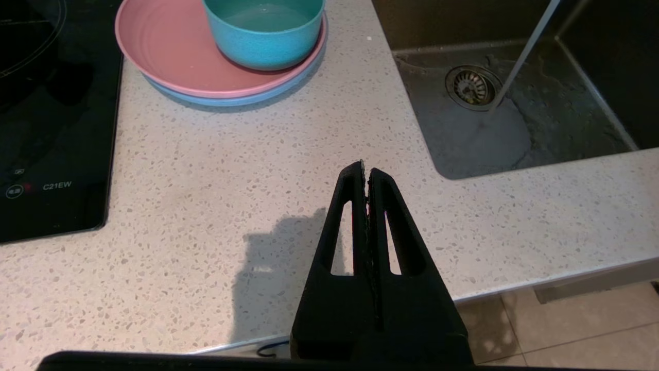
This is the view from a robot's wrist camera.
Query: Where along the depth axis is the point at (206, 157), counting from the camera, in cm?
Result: approx. 30.9 cm
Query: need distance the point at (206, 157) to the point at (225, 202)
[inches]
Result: approx. 1.9 in
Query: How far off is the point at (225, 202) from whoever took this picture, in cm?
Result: approx. 29.2 cm
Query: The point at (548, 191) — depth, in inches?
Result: approx. 12.8 in
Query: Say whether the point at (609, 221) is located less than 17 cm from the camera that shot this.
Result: no
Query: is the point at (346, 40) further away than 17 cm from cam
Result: yes
